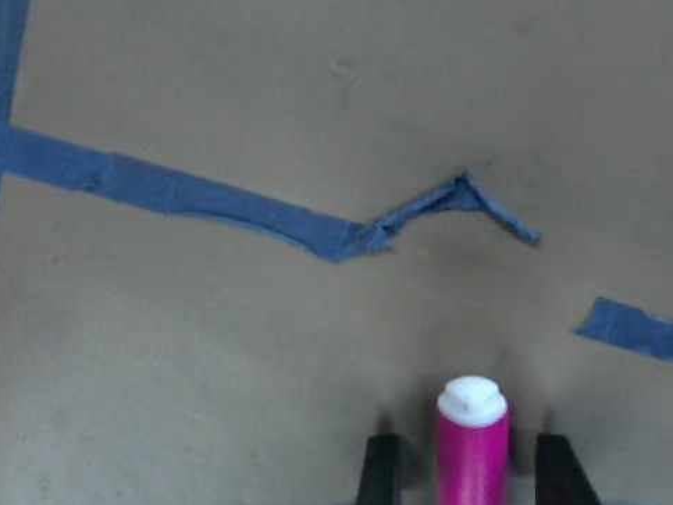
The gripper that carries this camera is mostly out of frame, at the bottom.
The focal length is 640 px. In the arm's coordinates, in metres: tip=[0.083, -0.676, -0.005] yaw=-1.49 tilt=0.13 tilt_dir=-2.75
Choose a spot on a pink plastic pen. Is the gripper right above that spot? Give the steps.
Pink plastic pen: pixel (470, 416)
Where the gripper would land: (468, 480)
Error right in the image ≈ -0.002 m
Error up in the image ≈ 0.025 m
Image right, in the arm's axes = (cos(yaw), sin(yaw)) = (cos(-1.49), sin(-1.49)) = (0.081, -0.997)
Image up, in the arm's axes = (-sin(yaw), cos(yaw)) = (0.997, 0.081)
Move = error right * image right + error up * image up = -0.002 * (0.081, -0.997) + 0.025 * (0.997, 0.081) = (0.025, 0.004) m
Goal = tip + move = (0.083, -0.676) + (0.025, 0.004) = (0.108, -0.672) m
Distance to move = sqrt(0.025^2 + 0.004^2) = 0.025 m
Lined up (within 0.02 m)? 0.025 >= 0.02, so no
